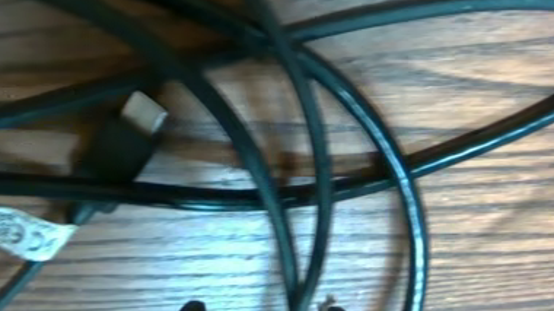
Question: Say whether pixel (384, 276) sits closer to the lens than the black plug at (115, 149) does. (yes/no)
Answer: No

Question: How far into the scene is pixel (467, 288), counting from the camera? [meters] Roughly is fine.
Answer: Approx. 0.13 m

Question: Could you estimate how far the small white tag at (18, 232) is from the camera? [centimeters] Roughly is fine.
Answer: Approx. 10 cm

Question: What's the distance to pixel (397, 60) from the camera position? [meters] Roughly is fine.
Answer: Approx. 0.10 m

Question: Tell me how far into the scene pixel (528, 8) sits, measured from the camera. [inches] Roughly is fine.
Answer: Approx. 4 in

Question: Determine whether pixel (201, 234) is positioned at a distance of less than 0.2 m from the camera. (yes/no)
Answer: Yes

